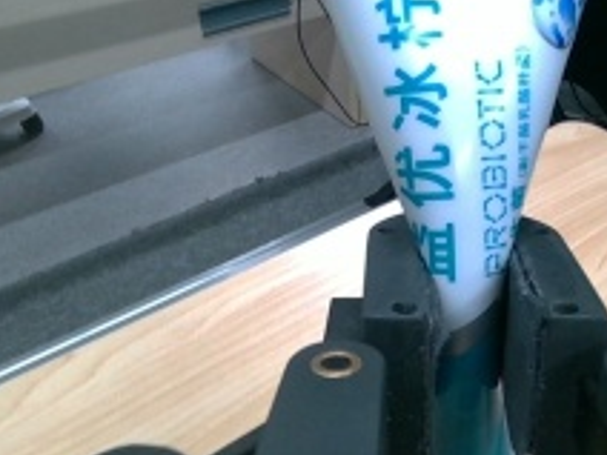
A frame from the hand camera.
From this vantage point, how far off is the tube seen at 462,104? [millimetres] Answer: 75 millimetres
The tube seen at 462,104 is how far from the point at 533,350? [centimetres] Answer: 3.2 centimetres
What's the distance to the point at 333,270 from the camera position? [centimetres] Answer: 39.2 centimetres
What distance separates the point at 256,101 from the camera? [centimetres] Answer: 184.7 centimetres
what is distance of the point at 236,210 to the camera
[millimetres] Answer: 1454 millimetres
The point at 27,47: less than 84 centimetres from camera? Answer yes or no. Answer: no
